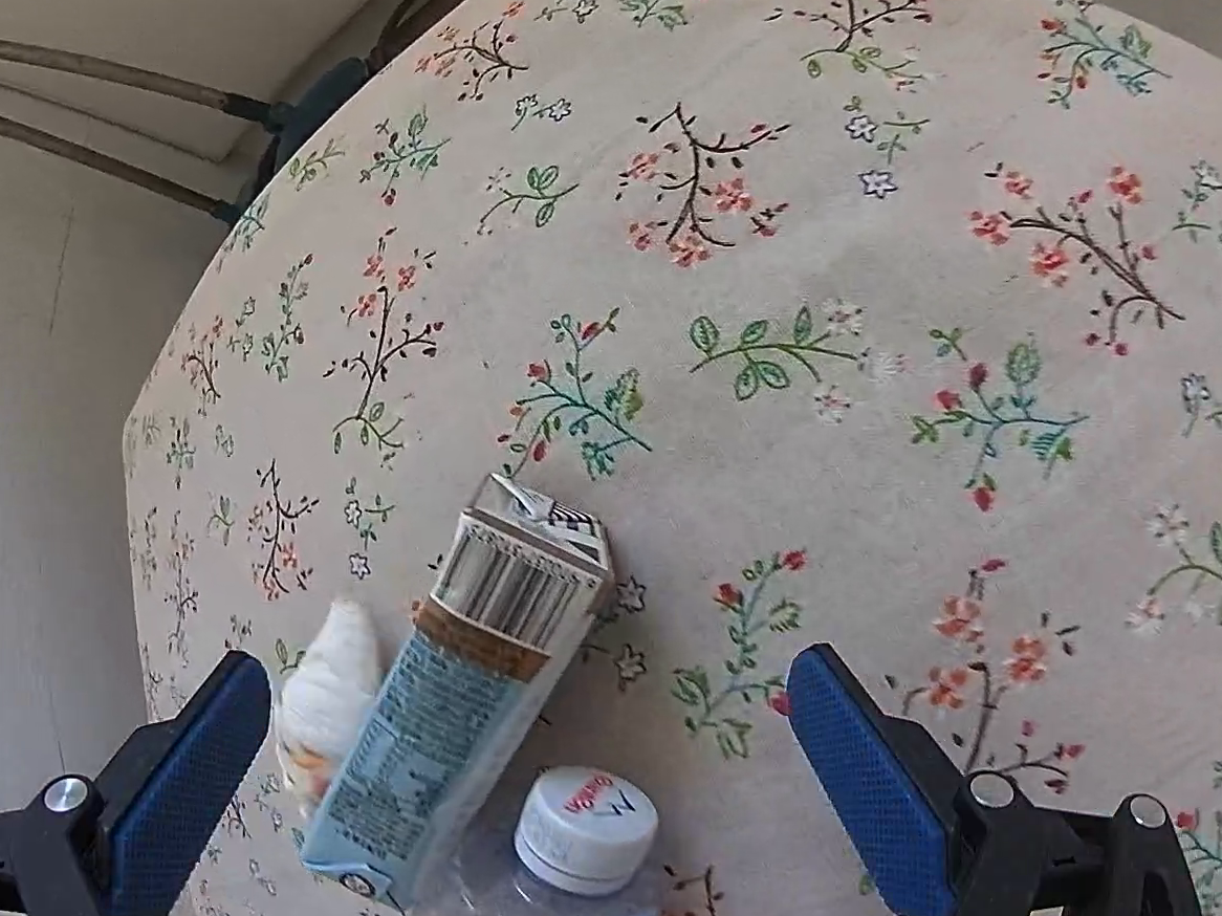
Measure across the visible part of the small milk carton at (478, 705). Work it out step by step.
Physical size ≈ 3.4 cm
Opposite edges: (393, 664), (527, 730)
Size in pixels = √((527 - 393)² + (730 - 664)²) = 149 px
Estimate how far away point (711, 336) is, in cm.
16.0
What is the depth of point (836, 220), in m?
0.14
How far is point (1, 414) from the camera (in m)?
0.46
